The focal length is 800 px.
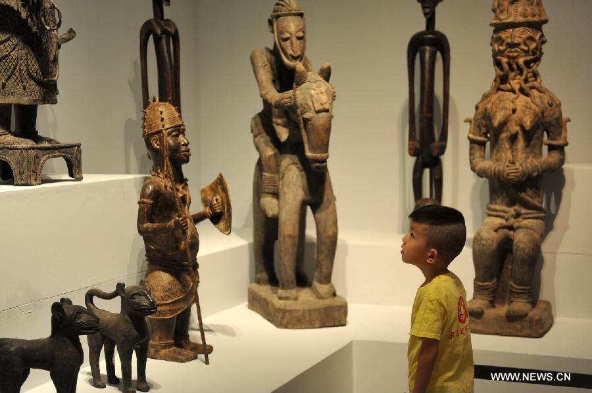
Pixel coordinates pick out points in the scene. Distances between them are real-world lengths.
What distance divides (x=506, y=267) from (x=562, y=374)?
71cm

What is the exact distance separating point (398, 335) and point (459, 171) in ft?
4.87

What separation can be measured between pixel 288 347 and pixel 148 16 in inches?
92.7

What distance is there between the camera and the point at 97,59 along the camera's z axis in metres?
4.60

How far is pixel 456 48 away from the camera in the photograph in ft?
16.5

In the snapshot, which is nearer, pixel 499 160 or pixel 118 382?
pixel 118 382

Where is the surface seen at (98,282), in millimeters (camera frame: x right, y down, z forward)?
(-876, 383, 3555)

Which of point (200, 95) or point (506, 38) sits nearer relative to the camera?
point (506, 38)

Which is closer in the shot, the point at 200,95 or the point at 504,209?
the point at 504,209

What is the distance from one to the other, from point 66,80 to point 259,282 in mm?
1539

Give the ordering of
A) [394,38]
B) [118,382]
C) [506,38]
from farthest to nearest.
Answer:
1. [394,38]
2. [506,38]
3. [118,382]

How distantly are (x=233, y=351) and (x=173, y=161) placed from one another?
96cm

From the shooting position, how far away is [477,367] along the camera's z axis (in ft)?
11.1

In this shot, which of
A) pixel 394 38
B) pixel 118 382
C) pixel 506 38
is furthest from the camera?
pixel 394 38

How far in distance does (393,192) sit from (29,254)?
8.94 ft

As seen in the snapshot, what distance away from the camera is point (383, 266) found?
4.56m

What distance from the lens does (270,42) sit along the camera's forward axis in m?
5.43

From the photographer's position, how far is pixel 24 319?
318 cm

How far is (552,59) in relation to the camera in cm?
486

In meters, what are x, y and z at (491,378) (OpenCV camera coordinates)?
(0.84, 0.79, 3.45)

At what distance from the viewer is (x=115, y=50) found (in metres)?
4.74

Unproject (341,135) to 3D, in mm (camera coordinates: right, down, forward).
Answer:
(300, -410, 5352)

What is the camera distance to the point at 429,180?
4609 millimetres
